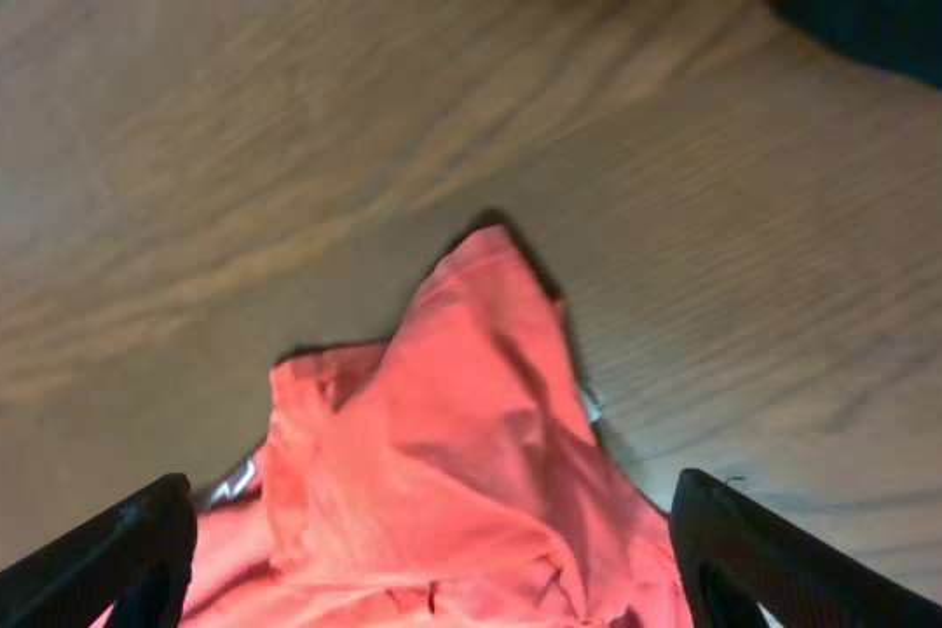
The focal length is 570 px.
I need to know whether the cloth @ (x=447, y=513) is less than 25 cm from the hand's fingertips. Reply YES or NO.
YES
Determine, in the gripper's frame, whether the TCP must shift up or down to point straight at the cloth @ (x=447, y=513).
down
